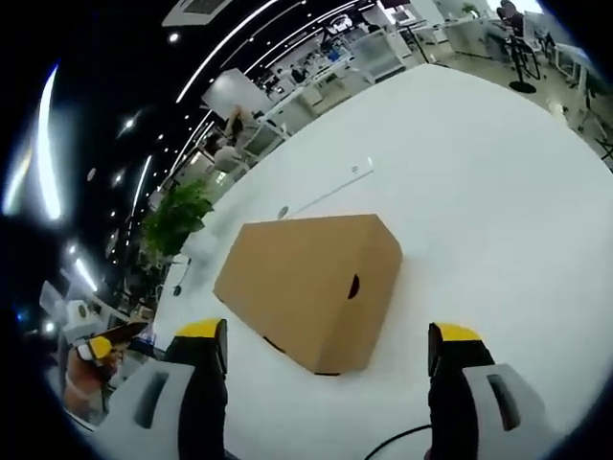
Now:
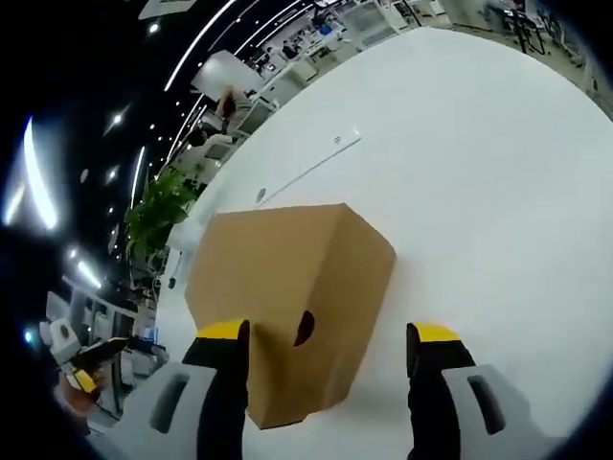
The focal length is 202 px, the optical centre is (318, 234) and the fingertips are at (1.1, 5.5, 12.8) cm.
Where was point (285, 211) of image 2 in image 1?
[320, 220]
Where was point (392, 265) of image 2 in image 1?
[402, 265]
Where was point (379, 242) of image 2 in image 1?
[397, 248]
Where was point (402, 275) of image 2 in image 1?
[409, 274]
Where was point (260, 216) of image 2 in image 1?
[293, 224]
